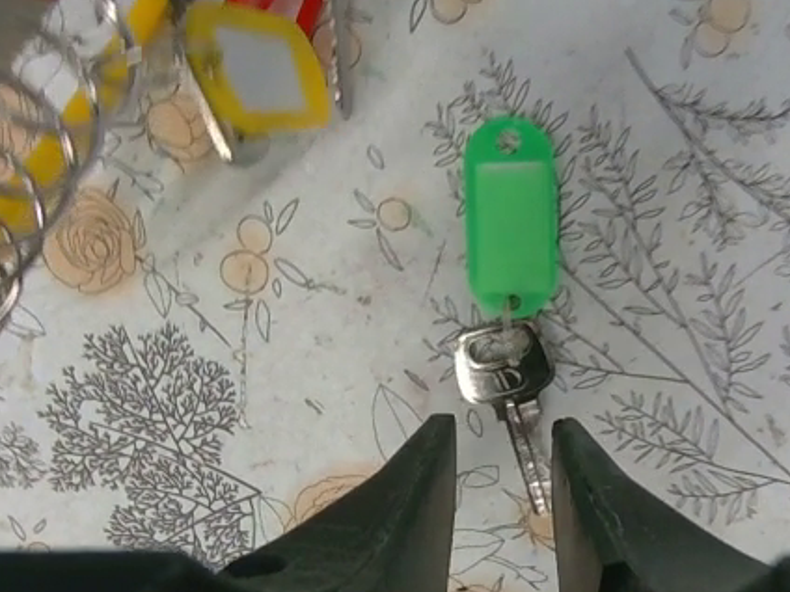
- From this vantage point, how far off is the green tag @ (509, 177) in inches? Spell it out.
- Seven inches
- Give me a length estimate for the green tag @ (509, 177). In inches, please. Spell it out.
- Two inches
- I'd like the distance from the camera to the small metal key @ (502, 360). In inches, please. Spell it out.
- Seven inches
